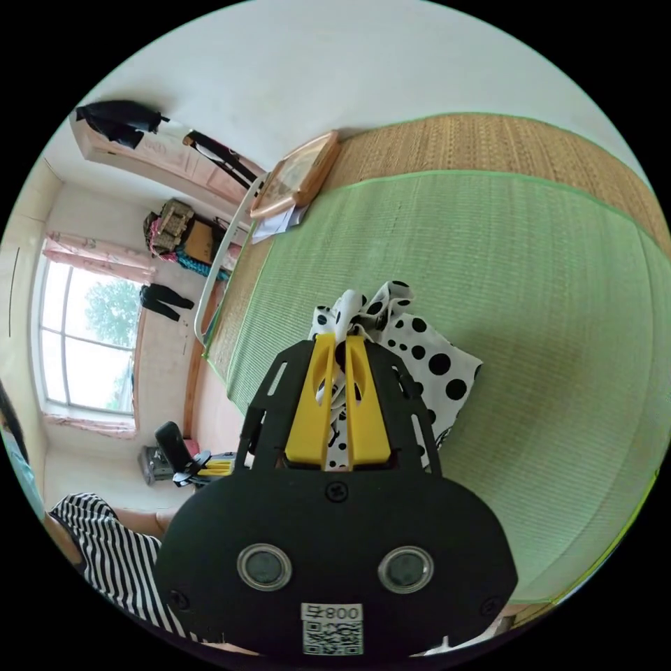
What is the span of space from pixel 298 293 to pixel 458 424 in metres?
0.46

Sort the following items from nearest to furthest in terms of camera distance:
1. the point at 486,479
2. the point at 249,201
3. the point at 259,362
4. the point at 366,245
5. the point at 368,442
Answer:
the point at 368,442 → the point at 486,479 → the point at 366,245 → the point at 259,362 → the point at 249,201

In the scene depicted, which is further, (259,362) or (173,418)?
(173,418)

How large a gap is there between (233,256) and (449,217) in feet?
7.51

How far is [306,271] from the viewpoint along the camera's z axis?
506mm

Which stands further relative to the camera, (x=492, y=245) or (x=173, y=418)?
(x=173, y=418)

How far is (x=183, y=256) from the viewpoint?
5.707 feet

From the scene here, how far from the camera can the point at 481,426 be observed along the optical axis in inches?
8.58

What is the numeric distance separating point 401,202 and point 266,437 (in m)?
0.48

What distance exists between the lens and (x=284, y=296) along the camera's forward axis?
546 millimetres

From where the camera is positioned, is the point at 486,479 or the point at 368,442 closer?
the point at 368,442

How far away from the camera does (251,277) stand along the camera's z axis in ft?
2.34

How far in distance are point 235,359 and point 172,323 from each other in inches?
109.81

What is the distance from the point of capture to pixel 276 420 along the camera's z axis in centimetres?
6.9

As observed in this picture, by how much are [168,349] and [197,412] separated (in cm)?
122.8

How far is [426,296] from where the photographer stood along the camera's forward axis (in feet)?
0.99

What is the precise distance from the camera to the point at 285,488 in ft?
0.15

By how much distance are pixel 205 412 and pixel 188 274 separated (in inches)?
84.00

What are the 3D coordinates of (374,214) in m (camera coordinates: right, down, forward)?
(0.090, -0.295, 0.393)

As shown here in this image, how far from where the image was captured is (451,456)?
0.23 meters

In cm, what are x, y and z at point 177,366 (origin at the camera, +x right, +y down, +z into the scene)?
(-269.3, 40.7, 267.1)

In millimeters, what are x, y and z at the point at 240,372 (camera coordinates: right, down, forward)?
(-328, 104, 623)

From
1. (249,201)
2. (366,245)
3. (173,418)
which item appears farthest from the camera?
(173,418)
